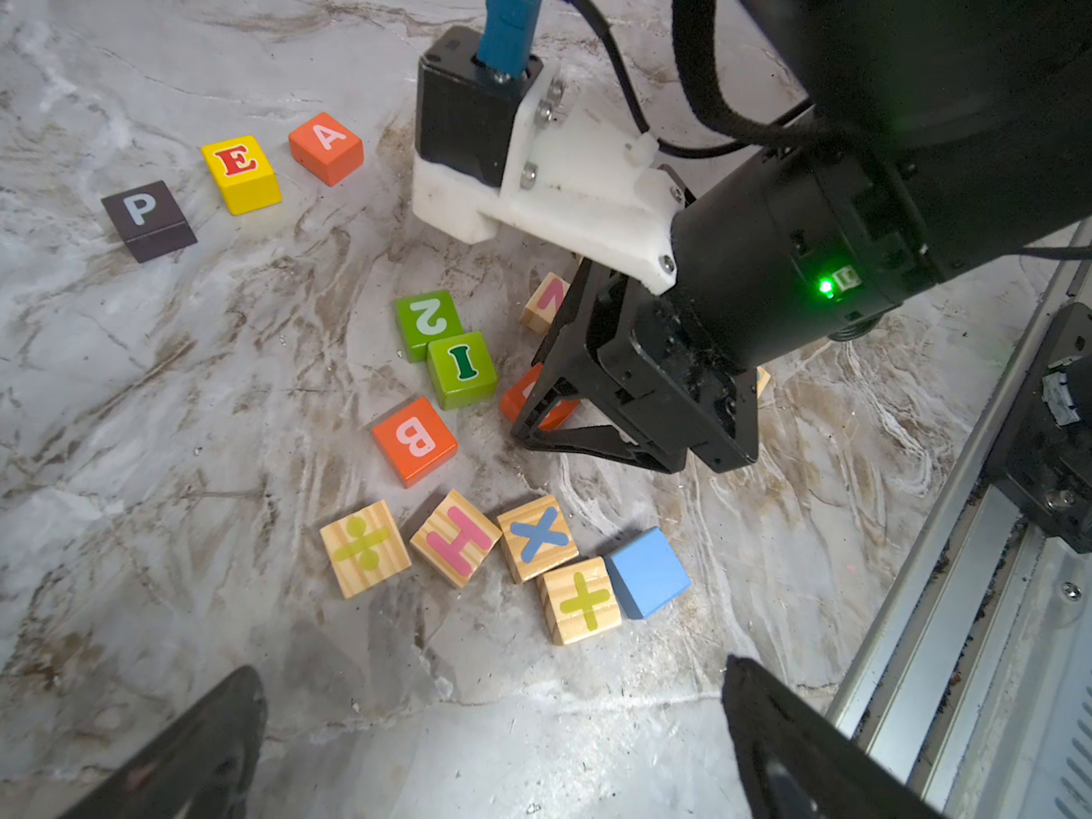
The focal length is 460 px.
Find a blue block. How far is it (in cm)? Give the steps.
Location: (650, 578)
Edge pixels: (614, 593), (676, 557)
Size in the image = √((676 - 614)² + (593 - 557)²) = 72 px
True size ≈ 3.4 cm
Depth = focal length · true size / size in the image = 460 · 3.4 / 72 = 21.7 cm
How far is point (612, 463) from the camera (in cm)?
24.7
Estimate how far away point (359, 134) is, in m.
0.296
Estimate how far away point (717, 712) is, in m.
0.213
